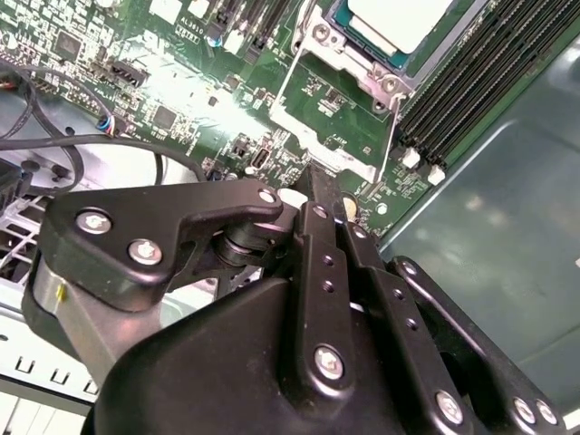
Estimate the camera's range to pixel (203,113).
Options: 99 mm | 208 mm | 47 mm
208 mm
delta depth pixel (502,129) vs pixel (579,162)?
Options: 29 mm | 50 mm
50 mm
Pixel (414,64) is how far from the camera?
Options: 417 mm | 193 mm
193 mm
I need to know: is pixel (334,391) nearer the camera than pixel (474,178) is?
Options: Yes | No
Yes
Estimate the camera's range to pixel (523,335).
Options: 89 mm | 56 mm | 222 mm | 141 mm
141 mm
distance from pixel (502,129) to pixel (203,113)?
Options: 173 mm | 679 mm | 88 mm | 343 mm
173 mm
